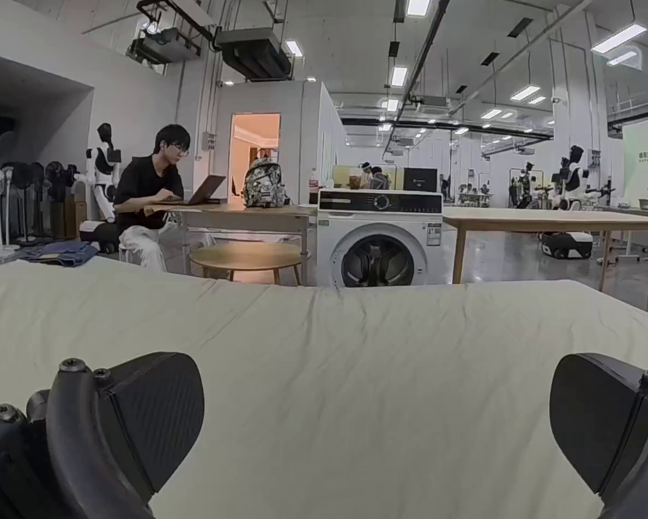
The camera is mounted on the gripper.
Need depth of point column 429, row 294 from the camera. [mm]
approx. 836 mm
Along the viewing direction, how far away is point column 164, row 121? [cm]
approx. 548.3 cm
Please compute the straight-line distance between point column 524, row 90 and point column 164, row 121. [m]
approx. 8.318 m
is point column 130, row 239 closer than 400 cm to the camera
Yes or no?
yes
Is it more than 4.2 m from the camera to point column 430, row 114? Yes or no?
yes
